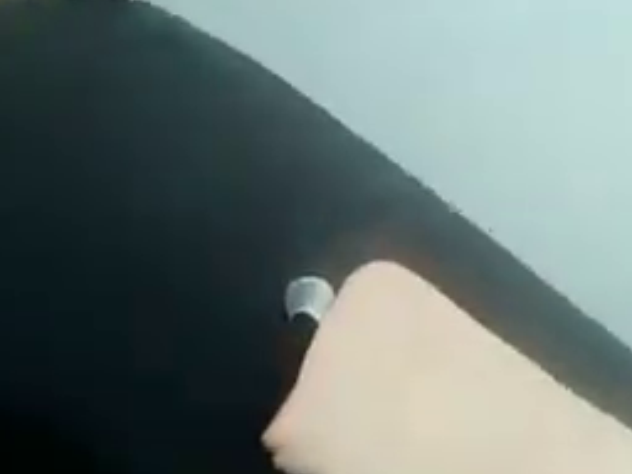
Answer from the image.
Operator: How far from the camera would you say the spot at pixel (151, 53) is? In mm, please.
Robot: 417mm
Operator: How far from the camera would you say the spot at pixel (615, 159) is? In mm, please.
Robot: 530mm
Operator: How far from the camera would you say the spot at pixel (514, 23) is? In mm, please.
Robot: 509mm
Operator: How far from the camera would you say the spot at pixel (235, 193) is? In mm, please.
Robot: 303mm
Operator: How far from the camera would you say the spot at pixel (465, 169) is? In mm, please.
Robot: 581mm
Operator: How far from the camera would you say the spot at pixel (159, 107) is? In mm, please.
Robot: 337mm
